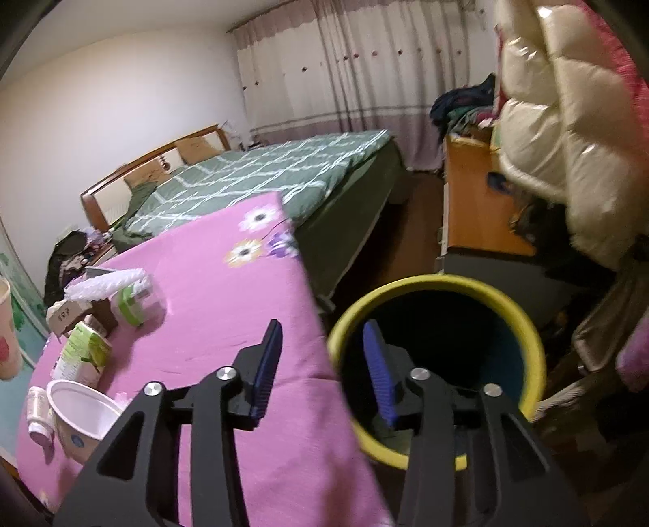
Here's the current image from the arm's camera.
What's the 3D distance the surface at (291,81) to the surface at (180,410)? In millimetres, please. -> Roughly 3454 mm.
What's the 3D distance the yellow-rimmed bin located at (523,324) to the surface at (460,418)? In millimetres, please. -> Roughly 230 mm.
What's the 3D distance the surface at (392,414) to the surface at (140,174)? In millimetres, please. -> Roughly 2644 mm.
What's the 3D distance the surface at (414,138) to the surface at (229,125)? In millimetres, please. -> Roughly 2347 mm.
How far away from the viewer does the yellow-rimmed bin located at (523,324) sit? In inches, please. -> Roughly 8.0 in.
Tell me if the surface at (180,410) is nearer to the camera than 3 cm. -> No.
